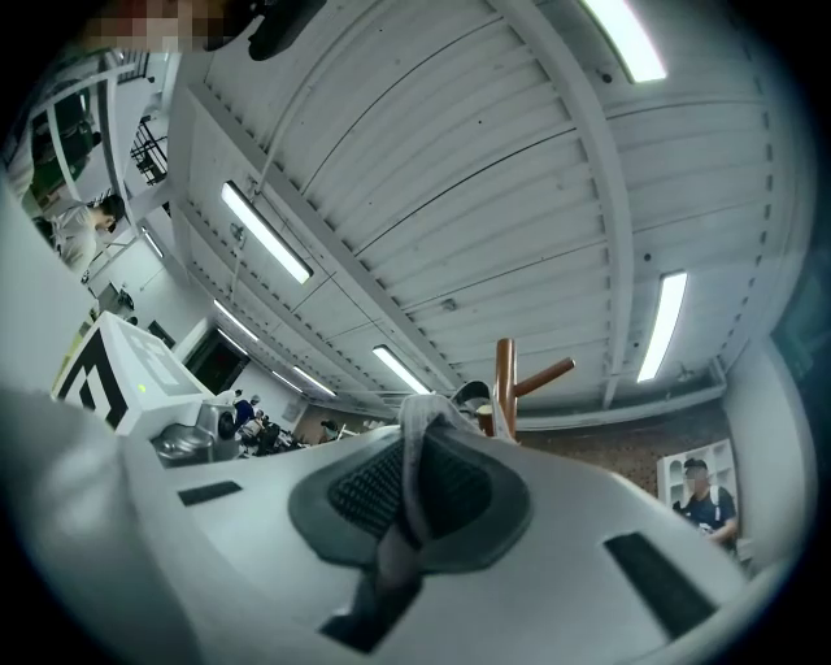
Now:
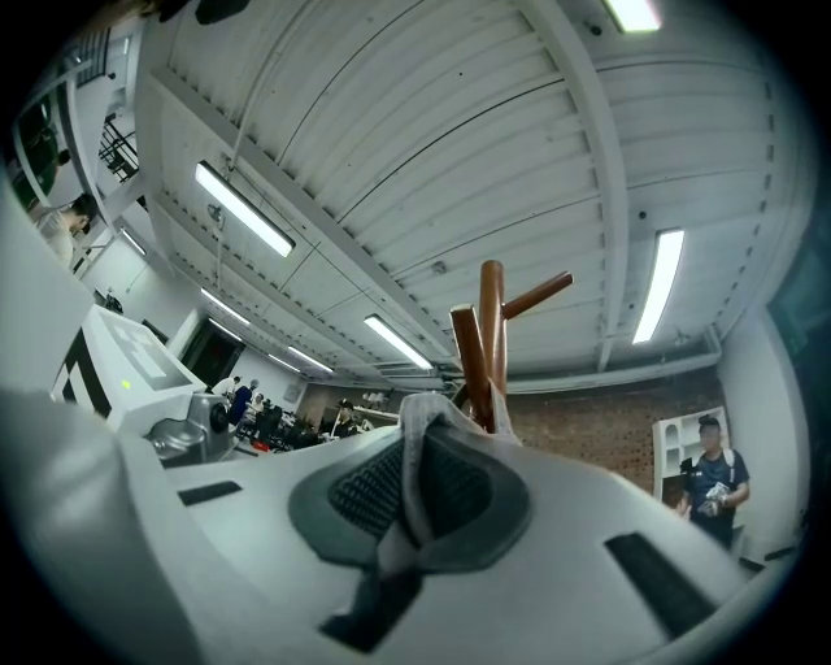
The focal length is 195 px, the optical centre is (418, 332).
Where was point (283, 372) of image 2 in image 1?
[285, 390]
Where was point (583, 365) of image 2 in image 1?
[588, 403]
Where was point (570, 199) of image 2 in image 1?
[578, 244]
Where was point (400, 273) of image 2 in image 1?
[411, 307]
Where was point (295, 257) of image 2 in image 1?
[310, 284]
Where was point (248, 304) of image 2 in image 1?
[259, 321]
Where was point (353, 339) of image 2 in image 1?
[359, 366]
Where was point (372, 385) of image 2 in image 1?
[373, 412]
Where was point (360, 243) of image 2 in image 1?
[375, 276]
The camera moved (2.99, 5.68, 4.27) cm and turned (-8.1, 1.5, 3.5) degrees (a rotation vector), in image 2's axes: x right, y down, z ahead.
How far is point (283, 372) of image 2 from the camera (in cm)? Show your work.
In image 1: (285, 390)
Lens distortion: too large to triangulate
Estimated depth ≈ 499.3 cm
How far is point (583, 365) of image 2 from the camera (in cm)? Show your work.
In image 1: (588, 403)
Lens distortion: too large to triangulate
Estimated depth ≈ 237.0 cm
